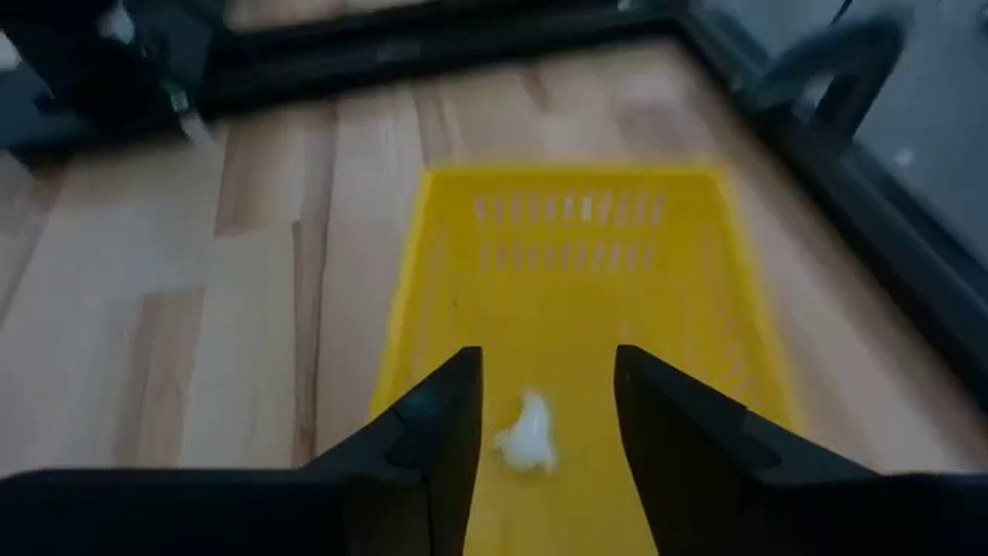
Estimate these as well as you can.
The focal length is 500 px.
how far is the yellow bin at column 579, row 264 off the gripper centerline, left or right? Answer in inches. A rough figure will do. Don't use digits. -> One inch to the right.
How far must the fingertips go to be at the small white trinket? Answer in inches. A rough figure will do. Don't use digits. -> Three inches.
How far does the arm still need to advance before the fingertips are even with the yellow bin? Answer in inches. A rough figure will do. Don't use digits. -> Four inches.
